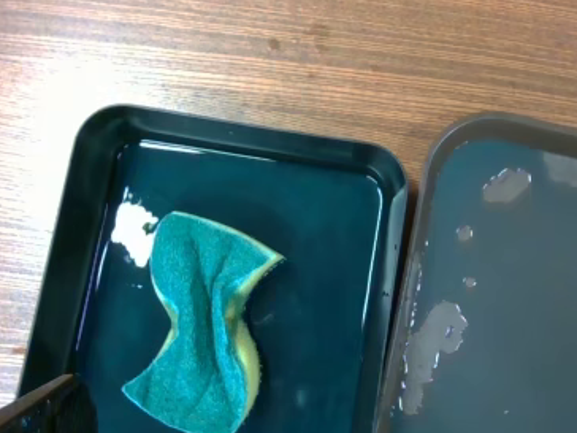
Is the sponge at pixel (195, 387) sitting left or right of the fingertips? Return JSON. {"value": "left"}
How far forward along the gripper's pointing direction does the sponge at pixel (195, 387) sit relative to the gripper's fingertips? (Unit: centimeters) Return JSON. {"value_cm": 13.7}
